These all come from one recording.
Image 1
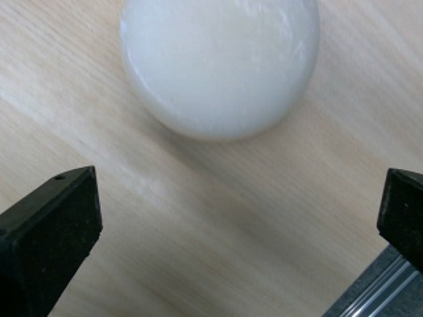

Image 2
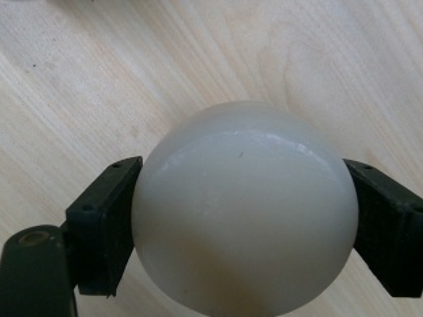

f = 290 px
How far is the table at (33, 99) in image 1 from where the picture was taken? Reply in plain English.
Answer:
The table at (33, 99) in image 1 has a depth from the camera of 13 centimeters.
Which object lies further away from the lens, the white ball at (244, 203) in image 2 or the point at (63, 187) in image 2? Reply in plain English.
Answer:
From the camera's viewpoint, the farther of the white ball at (244, 203) in image 2 and the point at (63, 187) in image 2 is the point at (63, 187) in image 2.
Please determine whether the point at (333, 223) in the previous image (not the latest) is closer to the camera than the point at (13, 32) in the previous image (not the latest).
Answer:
Nope
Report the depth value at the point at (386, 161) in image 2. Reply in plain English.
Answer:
The point at (386, 161) in image 2 is at a depth of 16 centimeters.
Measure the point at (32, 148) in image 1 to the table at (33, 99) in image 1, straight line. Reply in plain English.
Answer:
A straight line from the point at (32, 148) in image 1 to the table at (33, 99) in image 1 would be 2 centimeters long.
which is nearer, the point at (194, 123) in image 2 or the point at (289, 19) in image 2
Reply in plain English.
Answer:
Of the point at (289, 19) in image 2 and the point at (194, 123) in image 2, the one nearer the lens is the point at (194, 123) in image 2.
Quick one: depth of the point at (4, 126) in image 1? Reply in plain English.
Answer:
The distance between the lens and the point at (4, 126) in image 1 is 13 centimeters.
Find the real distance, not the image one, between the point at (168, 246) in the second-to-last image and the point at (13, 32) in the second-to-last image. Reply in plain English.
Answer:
Between the point at (168, 246) in the second-to-last image and the point at (13, 32) in the second-to-last image, the distance is 12 centimeters.
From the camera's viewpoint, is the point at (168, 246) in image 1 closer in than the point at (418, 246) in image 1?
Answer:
Nope
